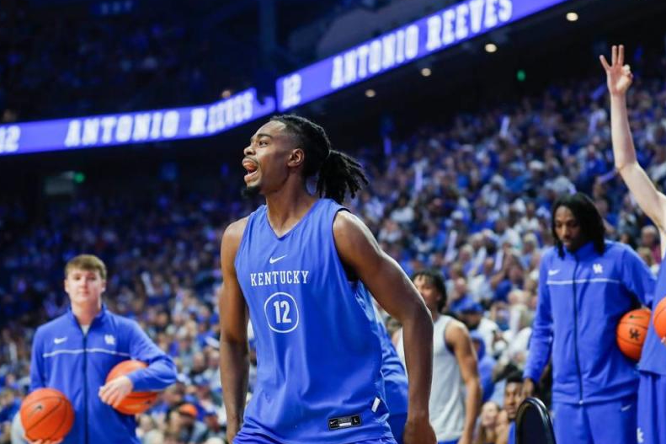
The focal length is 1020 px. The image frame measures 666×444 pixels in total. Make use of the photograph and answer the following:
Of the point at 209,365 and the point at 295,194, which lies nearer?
the point at 295,194

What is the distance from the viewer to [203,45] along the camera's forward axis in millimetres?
25660

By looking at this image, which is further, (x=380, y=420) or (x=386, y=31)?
(x=386, y=31)

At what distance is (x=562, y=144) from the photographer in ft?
48.6

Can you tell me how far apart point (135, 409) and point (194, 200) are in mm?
18955

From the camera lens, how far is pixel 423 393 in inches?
138

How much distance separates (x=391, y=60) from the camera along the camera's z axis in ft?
59.9

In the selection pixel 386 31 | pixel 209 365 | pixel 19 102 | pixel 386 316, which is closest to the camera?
pixel 386 316

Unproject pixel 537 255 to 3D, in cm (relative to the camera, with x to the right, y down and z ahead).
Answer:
(233, 38, 1160)

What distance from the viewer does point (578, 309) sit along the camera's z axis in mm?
5838

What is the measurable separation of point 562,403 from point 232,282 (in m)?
2.68

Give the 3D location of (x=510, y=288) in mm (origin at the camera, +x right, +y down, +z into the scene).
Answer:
(2014, 754, 11571)

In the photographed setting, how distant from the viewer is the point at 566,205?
5835 millimetres

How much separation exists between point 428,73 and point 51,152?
9748 millimetres

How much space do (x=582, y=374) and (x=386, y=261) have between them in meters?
2.53

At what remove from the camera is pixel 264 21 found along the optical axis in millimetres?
22668

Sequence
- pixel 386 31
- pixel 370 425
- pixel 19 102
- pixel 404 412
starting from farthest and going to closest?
1. pixel 19 102
2. pixel 386 31
3. pixel 404 412
4. pixel 370 425

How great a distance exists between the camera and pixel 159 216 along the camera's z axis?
24.5 metres

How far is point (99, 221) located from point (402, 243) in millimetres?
12017

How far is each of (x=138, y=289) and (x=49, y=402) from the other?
15.0 metres

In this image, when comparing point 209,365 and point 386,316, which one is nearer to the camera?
point 386,316

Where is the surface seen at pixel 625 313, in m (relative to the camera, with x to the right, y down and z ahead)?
(1.66, 0.52, 5.79)

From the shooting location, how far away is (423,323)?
141 inches
